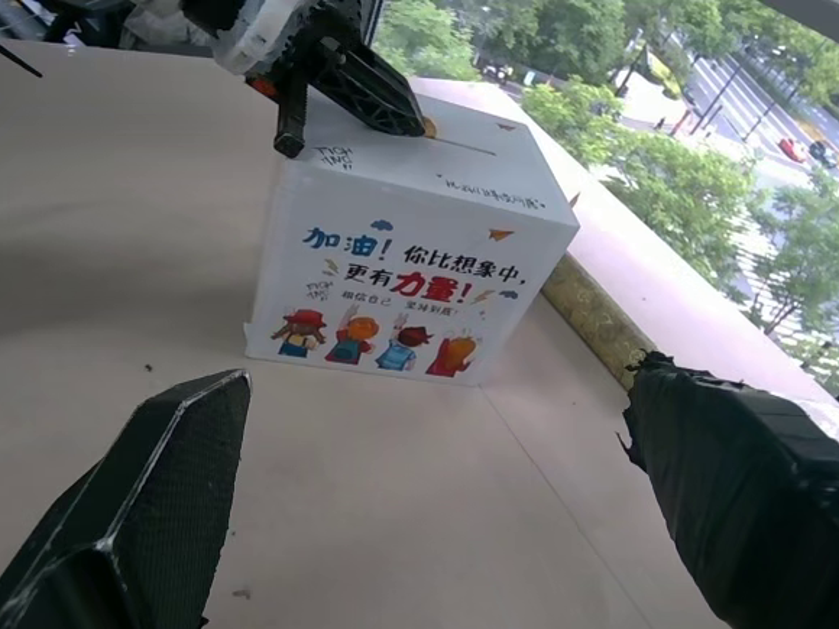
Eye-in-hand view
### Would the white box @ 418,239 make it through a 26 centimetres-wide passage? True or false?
True

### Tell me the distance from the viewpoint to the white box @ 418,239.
0.339 metres

